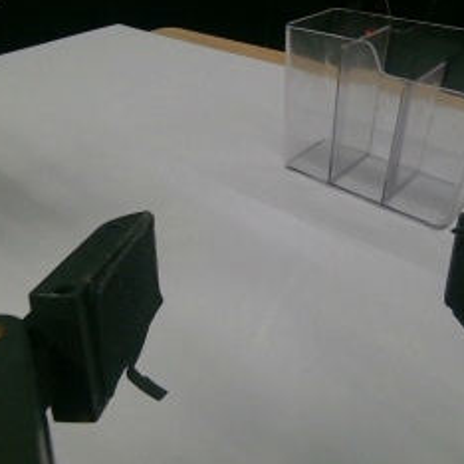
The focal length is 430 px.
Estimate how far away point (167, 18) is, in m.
1.323
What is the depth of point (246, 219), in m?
0.278
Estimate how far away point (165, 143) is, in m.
0.356
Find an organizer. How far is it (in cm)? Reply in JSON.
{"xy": [399, 84], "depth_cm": 23.4}
